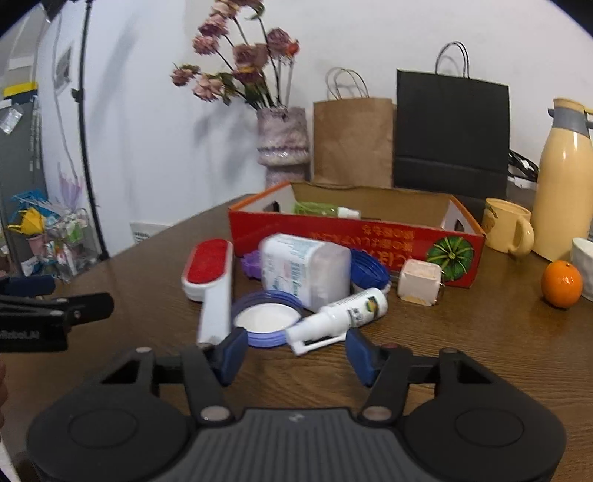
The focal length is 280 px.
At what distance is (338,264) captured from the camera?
248 millimetres

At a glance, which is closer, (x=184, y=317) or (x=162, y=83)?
(x=184, y=317)

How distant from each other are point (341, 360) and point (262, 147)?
0.564 m

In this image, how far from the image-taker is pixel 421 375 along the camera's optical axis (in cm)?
8.1

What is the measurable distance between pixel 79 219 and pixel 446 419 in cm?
190.1

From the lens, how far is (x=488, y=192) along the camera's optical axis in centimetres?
45.7

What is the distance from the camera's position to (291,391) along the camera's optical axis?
7.34 inches

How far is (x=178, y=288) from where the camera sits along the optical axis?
0.322 metres

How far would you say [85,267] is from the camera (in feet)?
4.693

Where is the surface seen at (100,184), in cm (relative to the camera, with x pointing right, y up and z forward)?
(-111.0, 46.7, 120.2)

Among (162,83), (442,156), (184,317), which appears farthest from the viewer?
(162,83)

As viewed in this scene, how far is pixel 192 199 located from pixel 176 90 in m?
0.429

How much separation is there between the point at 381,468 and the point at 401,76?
2.054 ft

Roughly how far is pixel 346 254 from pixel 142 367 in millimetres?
209

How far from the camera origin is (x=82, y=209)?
134.0 centimetres

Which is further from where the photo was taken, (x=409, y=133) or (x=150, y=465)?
(x=409, y=133)

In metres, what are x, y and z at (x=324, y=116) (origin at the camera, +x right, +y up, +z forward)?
(0.064, 0.375, 0.608)

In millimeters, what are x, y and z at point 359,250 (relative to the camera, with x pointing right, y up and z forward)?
(73, 21, 323)

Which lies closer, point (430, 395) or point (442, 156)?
point (430, 395)

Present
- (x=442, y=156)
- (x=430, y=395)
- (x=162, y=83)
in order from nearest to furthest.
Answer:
(x=430, y=395) → (x=442, y=156) → (x=162, y=83)

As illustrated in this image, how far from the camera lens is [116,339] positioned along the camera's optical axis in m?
0.234

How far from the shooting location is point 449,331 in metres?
0.232

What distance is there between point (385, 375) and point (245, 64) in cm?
61.3
